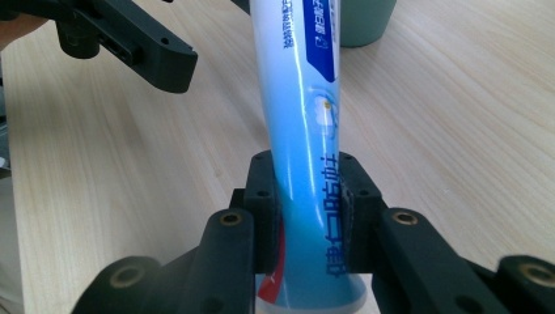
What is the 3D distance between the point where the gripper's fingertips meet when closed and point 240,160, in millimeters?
116

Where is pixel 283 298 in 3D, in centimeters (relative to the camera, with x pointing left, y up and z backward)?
(-0.2, -4.0, -7.9)

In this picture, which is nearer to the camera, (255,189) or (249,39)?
(255,189)

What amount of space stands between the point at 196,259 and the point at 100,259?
0.597ft

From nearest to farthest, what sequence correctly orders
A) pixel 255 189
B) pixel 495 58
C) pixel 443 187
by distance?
pixel 255 189
pixel 443 187
pixel 495 58

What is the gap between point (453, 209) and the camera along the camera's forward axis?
7.35 inches

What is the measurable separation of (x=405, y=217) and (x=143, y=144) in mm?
222

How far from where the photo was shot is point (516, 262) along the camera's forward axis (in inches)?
2.23

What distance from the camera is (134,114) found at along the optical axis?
0.255 meters

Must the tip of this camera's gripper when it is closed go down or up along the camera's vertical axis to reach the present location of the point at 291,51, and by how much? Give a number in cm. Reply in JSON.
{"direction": "up", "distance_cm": 3.8}

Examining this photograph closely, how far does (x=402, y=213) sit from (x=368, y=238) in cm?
1.1

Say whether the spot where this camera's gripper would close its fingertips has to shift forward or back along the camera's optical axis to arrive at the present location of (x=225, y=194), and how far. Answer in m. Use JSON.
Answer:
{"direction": "forward", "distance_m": 0.097}

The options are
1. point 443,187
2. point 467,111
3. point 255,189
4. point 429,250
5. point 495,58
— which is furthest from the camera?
point 495,58

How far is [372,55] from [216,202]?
0.614 feet

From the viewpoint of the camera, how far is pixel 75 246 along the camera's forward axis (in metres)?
0.201

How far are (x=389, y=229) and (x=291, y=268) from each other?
0.098 feet

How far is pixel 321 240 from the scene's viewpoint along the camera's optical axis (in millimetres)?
80

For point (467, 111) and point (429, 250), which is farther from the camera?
point (467, 111)

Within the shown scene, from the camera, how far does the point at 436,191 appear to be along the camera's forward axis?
0.635ft

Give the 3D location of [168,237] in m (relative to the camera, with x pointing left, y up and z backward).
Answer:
(0.076, -0.057, -0.198)

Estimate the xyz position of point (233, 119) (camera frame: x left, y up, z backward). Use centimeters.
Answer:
(3.7, 3.1, -24.1)

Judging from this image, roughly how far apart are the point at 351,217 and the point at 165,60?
84 millimetres

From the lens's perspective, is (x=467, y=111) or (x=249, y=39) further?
(x=249, y=39)

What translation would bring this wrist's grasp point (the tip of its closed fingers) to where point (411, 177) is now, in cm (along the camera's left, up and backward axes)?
(-8.6, -0.8, -8.8)

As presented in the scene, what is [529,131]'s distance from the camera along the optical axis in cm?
20.7

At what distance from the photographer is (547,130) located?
0.674 feet

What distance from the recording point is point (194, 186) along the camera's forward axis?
0.215m
